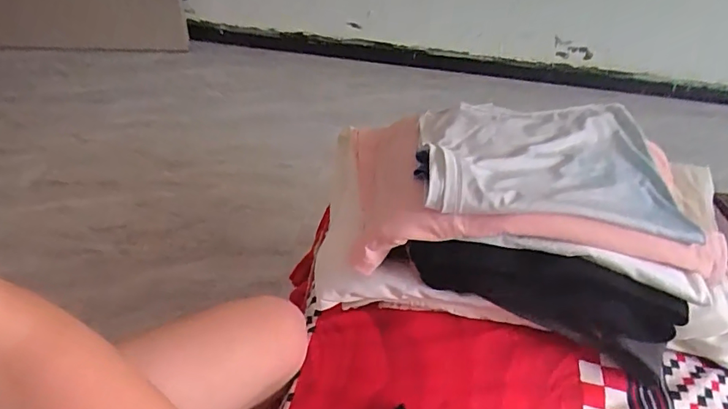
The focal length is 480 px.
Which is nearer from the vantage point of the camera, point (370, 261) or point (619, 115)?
point (370, 261)

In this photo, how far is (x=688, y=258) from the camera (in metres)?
0.51

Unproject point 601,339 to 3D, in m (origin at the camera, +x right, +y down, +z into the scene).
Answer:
(0.263, 0.150, 0.533)

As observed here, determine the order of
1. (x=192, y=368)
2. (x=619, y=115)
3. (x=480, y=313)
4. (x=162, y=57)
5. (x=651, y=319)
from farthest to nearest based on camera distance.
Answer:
1. (x=162, y=57)
2. (x=619, y=115)
3. (x=480, y=313)
4. (x=651, y=319)
5. (x=192, y=368)

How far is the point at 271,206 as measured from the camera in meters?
1.46

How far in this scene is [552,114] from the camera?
634mm

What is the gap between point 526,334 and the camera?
1.867 ft

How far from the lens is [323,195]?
1.43 meters

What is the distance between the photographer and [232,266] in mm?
1233

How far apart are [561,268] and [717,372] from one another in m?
0.24

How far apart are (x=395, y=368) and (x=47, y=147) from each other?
1.74 meters

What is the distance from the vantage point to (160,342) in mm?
453

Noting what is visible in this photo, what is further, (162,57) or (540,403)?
(162,57)

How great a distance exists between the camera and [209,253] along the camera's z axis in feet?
4.08

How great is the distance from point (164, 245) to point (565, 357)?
1035 millimetres

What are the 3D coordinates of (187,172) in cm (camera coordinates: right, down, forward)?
(-59.5, -10.9, 162.3)

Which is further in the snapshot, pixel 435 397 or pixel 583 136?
pixel 583 136

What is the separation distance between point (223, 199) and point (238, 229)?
0.11 m

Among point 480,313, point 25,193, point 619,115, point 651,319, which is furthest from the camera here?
point 25,193

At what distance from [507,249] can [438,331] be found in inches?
5.26

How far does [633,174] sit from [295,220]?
39.13 inches

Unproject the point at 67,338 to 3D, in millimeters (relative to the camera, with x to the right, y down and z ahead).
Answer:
(-193, 87, 312)

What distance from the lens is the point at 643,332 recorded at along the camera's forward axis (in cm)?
51.5
